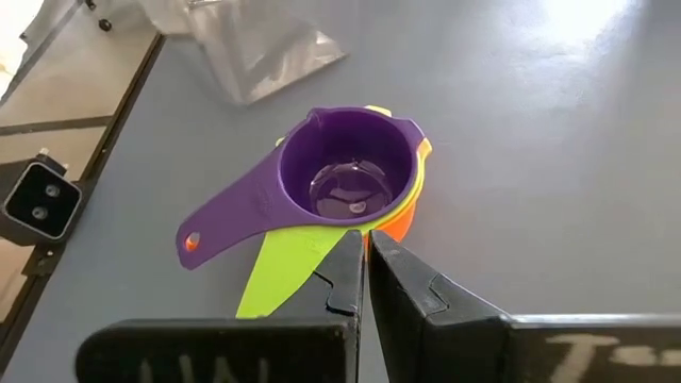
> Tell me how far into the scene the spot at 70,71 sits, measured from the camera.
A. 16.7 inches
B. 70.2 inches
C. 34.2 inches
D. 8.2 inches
B
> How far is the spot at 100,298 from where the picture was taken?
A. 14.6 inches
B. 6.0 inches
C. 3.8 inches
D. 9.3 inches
D
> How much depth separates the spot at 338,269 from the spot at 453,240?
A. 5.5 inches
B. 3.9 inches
A
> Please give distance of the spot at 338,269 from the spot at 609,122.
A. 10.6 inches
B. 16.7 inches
A
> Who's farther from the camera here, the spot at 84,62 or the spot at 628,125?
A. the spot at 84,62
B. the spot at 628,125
A
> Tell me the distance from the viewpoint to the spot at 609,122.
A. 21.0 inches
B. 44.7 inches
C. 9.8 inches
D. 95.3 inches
C
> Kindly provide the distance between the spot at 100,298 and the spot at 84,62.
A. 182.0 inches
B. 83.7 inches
B
